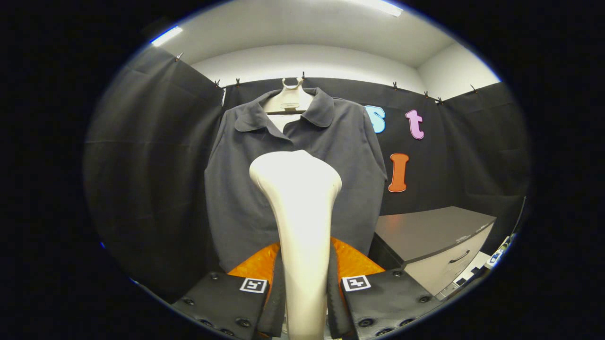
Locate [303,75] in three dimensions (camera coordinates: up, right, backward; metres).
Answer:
(1.015, -0.033, -1.090)

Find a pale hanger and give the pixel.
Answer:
(289, 101)

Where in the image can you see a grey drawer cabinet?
(435,241)

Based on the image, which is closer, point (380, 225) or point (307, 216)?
point (307, 216)

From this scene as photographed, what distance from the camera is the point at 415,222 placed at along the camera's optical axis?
435 millimetres

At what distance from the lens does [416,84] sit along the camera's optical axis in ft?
4.61

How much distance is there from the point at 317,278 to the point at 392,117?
1.32m

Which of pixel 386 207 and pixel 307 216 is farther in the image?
pixel 386 207

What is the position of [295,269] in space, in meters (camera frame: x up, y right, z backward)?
(-0.076, -0.008, -0.091)

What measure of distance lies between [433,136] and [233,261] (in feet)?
5.45

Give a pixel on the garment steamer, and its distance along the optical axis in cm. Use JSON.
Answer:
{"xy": [302, 226], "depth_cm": 10.9}

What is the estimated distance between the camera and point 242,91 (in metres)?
1.11

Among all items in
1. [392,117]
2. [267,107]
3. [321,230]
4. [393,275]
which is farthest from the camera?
[392,117]

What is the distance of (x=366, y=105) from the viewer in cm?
104.1

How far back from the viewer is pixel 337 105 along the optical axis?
15.13 inches

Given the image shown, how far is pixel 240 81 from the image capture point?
115.4 centimetres

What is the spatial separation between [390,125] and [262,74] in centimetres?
152.4

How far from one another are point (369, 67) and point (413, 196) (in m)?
1.86

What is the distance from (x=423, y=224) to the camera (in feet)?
1.34

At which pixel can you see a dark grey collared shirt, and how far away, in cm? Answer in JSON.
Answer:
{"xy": [246, 189], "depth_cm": 36.0}

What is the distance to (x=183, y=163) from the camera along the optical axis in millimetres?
708
